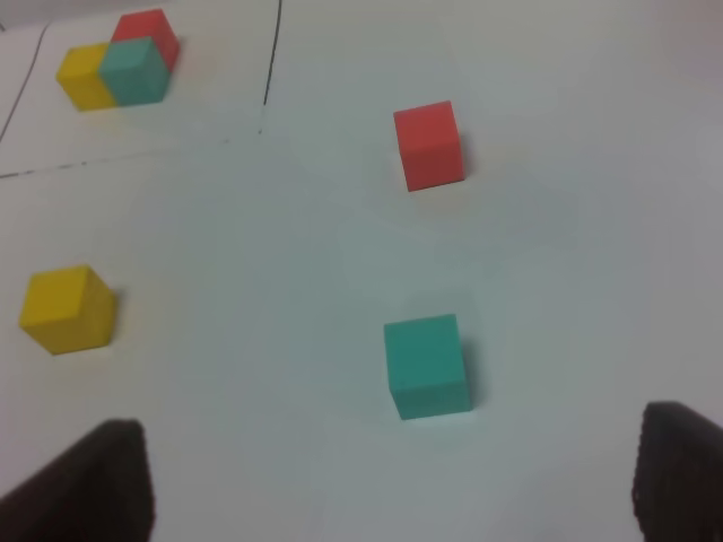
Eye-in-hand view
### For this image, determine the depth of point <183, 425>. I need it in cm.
About 39.1 cm from the camera.

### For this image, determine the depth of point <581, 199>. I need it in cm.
About 44.2 cm from the camera.

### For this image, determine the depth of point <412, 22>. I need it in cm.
About 60.2 cm from the camera.

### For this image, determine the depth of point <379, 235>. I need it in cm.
About 45.5 cm from the camera.

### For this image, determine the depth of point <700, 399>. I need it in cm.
About 34.7 cm from the camera.

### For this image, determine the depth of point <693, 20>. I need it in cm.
About 53.4 cm from the camera.

